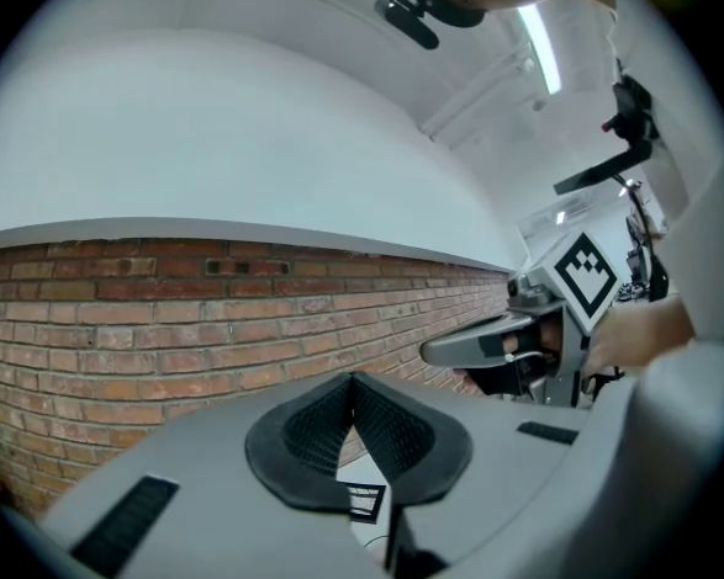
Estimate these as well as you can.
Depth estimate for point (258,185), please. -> 372 mm.
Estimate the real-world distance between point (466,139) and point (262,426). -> 3037 mm.
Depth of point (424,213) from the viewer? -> 830 mm.
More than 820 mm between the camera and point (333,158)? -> Nope.
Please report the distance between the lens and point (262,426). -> 55 mm.
